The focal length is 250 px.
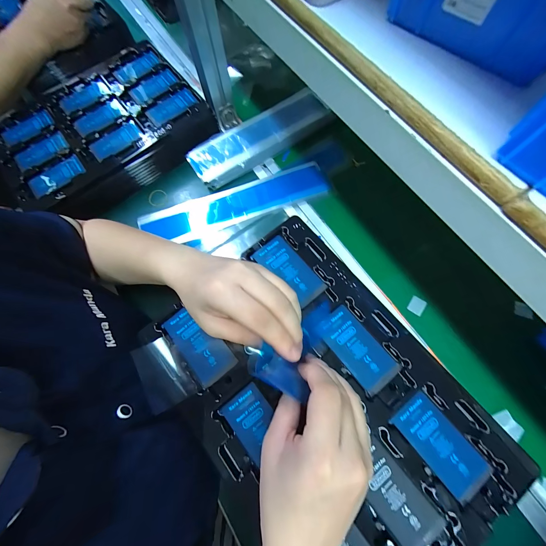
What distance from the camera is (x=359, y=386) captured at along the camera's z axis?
0.811ft

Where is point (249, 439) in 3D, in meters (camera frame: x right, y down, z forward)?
(-0.022, 0.161, 0.238)

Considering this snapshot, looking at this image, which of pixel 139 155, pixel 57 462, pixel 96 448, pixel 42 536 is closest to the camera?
pixel 42 536

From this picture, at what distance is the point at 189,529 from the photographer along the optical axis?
0.22 meters

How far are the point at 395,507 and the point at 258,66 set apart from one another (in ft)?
2.25

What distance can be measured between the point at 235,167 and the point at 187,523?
0.45 m

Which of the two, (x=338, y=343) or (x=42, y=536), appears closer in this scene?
(x=42, y=536)

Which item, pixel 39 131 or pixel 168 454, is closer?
pixel 168 454

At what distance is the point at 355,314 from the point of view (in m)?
0.27

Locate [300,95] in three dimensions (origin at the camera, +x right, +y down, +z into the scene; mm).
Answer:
(49, -321, 446)

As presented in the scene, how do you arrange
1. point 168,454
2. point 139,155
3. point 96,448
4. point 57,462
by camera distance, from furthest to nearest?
point 139,155
point 168,454
point 96,448
point 57,462

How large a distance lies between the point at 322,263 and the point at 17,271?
28.0 cm

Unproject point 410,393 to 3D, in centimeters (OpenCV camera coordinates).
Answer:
(13.4, 11.7, 24.1)

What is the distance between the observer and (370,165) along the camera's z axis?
0.43m

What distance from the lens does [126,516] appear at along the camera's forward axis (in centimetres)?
16.9

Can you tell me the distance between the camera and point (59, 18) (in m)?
0.44

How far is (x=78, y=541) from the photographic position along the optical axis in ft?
0.47

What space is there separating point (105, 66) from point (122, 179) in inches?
9.44

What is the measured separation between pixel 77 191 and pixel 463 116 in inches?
19.94

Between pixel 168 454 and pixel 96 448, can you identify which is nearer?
pixel 96 448

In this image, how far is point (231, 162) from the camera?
41.6 cm

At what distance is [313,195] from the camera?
418mm

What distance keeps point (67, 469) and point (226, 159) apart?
414 millimetres
